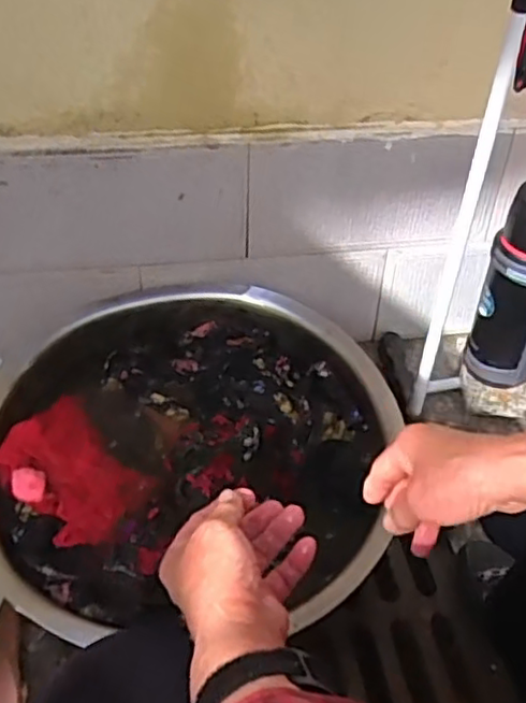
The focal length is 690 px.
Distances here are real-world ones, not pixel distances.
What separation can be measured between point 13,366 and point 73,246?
208mm

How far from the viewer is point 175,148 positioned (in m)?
0.929

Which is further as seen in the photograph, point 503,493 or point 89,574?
point 89,574

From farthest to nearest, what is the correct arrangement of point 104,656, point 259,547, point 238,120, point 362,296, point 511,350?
point 362,296 > point 511,350 > point 238,120 > point 259,547 > point 104,656

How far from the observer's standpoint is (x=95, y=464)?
3.020 ft

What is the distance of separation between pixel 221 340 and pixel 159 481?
263mm

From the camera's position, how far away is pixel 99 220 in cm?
99.4

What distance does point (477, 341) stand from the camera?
1125mm

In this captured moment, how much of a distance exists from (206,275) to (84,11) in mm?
433

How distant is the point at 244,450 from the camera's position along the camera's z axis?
0.811 meters

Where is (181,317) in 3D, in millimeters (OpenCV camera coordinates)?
(-128, -55, 1096)

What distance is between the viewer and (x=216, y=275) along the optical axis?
3.629ft

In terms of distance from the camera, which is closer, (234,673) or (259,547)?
(234,673)

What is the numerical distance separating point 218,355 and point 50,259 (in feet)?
0.947

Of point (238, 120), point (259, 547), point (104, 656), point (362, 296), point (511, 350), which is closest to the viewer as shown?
point (104, 656)

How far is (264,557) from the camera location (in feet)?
1.595

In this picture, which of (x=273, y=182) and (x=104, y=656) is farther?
(x=273, y=182)

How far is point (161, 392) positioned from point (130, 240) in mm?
232

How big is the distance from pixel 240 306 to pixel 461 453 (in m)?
0.691

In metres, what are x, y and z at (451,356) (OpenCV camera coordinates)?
(0.352, 0.008, 1.287)

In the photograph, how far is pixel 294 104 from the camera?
0.954m

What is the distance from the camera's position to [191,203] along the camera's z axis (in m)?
1.002

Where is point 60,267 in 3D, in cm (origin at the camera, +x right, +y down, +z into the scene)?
(-30.2, -12.7, 103.4)
